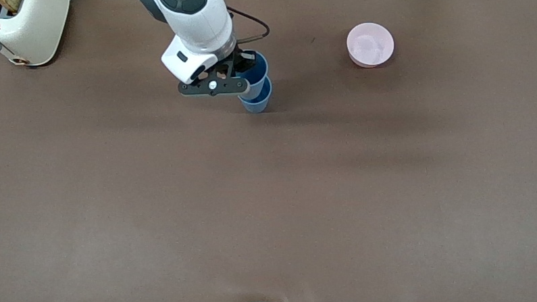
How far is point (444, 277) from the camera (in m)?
0.982
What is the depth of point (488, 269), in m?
0.990
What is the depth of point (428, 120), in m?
1.111
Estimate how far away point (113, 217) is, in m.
1.047
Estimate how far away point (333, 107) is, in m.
1.131
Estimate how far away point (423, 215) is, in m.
1.031
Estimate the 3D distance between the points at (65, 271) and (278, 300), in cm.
48.4
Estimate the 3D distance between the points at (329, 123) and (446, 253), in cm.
39.3
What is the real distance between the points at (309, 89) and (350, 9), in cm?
27.0
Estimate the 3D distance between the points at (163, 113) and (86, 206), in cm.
28.6
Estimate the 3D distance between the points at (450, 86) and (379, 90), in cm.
18.5
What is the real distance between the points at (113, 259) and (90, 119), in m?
0.348
